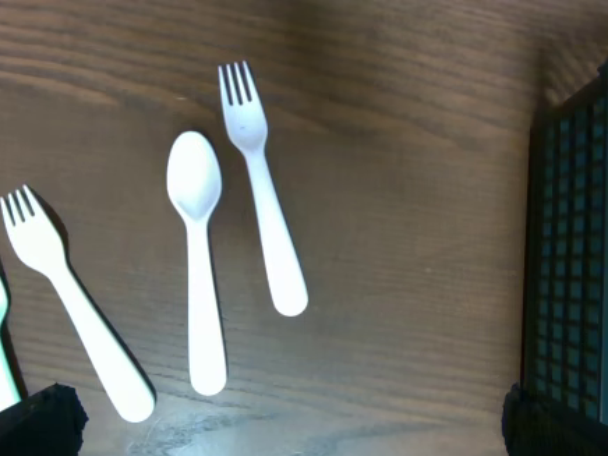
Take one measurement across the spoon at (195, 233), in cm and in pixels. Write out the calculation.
Physical span: about 16.0 cm
Edges: (193, 131), (200, 392)
Apparent span = sqrt((200 - 193)^2 + (392 - 131)^2) = 261 px
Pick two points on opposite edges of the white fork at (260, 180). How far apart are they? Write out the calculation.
Physical span: about 16.5 cm
Edges: (230, 65), (297, 314)
Apparent span = sqrt((297 - 230)^2 + (314 - 65)^2) = 258 px
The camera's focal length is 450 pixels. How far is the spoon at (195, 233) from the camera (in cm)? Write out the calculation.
Depth = focal length * physical span / apparent span = 450 * 16.0 / 261 = 27.6 cm
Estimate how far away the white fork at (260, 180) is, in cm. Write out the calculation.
Depth = focal length * physical span / apparent span = 450 * 16.5 / 258 = 28.8 cm
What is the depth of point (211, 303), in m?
0.282
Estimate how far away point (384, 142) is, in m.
0.297
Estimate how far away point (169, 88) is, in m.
0.287
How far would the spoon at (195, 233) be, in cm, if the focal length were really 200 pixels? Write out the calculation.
Depth = focal length * physical span / apparent span = 200 * 16.0 / 261 = 12.3 cm
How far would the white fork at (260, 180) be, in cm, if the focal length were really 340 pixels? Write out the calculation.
Depth = focal length * physical span / apparent span = 340 * 16.5 / 258 = 21.7 cm
